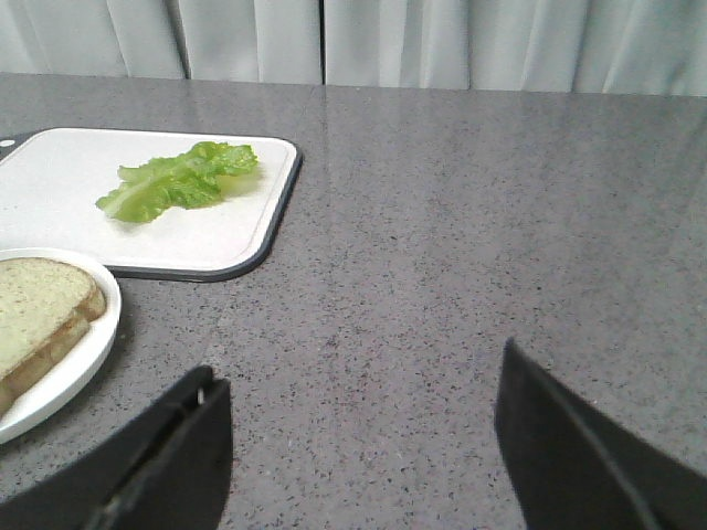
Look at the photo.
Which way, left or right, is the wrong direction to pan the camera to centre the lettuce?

right

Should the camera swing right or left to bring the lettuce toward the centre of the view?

left

